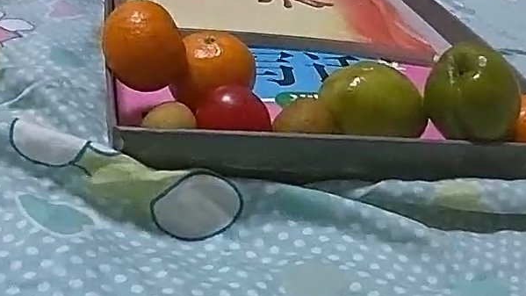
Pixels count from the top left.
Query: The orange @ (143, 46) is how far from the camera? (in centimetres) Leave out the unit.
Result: 19.9
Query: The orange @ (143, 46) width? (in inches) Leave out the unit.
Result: 1.2
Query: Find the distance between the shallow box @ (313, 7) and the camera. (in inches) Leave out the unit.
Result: 13.6
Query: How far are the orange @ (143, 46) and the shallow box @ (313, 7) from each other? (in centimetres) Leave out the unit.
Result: 19.1
